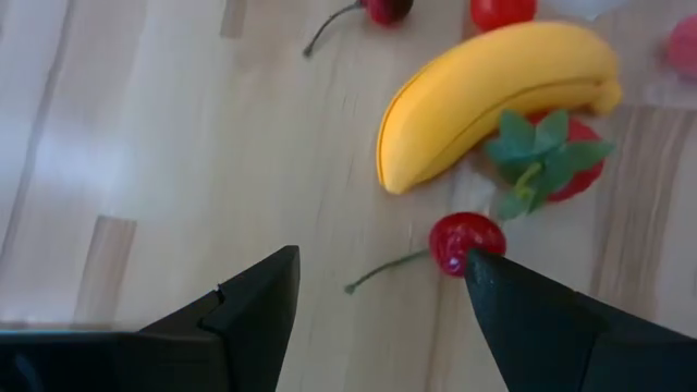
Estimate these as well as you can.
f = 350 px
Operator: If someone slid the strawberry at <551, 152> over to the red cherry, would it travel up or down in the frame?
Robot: Down.
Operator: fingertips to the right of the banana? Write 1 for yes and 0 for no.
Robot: 0
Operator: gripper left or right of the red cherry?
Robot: Left.
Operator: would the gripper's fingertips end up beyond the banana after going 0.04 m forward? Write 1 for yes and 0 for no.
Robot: 1
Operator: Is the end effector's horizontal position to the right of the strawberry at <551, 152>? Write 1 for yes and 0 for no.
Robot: 0
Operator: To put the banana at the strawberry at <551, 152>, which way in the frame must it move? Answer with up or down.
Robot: Down.
